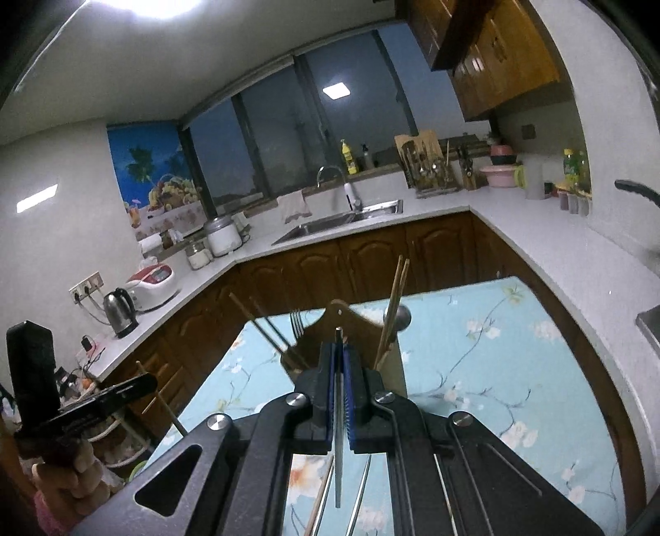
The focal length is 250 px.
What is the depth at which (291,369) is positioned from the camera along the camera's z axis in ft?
1.09

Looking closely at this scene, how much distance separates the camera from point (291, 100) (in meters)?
1.67

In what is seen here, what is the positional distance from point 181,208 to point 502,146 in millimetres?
2530

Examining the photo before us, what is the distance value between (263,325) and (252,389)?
0.27 metres

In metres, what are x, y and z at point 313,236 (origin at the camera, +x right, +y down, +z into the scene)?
(-0.121, -0.253, 1.381)

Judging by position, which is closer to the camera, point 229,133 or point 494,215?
point 494,215

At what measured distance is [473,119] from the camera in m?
1.26

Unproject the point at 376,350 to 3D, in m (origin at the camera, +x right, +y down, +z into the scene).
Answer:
(0.053, 0.088, 0.320)

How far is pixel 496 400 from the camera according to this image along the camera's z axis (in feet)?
0.93

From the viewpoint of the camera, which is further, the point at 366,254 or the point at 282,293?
the point at 282,293

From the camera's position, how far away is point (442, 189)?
1.42 m

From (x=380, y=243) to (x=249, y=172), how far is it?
1457 mm

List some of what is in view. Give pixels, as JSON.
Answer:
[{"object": "fork", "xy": [298, 324]}, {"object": "thin metal chopstick", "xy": [338, 433]}, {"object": "spoon", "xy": [397, 318]}]

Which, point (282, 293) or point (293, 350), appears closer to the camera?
point (293, 350)

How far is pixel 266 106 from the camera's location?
5.666 feet

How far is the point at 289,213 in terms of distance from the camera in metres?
1.91

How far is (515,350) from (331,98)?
2.02m

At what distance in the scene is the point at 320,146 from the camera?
70.24 inches
